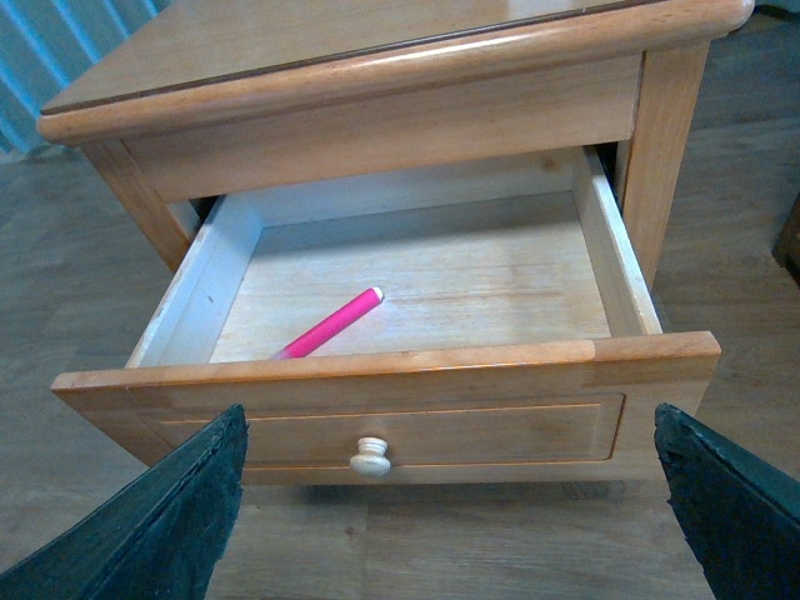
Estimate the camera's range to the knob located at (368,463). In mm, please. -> Roughly 295 mm from the viewpoint.
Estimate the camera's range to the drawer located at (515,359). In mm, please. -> Roughly 245 mm from the viewpoint.
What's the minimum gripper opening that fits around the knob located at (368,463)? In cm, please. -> 2.0 cm wide.
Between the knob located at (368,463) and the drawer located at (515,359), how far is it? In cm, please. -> Just about 11.3 cm.
